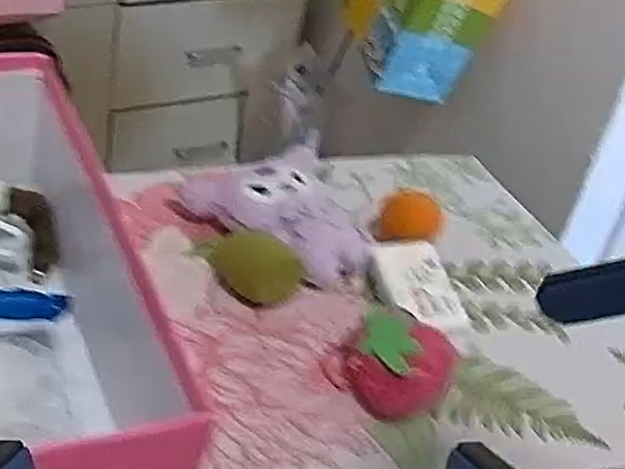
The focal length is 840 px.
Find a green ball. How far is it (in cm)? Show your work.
Pixel: (255, 265)
Endpoints: (233, 230), (281, 305)
Span in the image = √((281 − 233)² + (305 − 230)²) = 89 px
Actual span ≈ 5.2 cm
Distance = focal length × actual span ÷ span in the image = 840 × 5.2 ÷ 89 = 49.1 cm
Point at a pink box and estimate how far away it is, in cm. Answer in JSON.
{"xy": [109, 466], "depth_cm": 27.2}
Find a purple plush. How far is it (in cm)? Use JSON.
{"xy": [289, 213], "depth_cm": 52.5}
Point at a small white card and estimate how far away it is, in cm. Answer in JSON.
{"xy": [418, 286], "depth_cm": 50.4}
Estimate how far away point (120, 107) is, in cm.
134.3
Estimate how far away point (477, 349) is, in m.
0.50
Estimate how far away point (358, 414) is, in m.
0.44
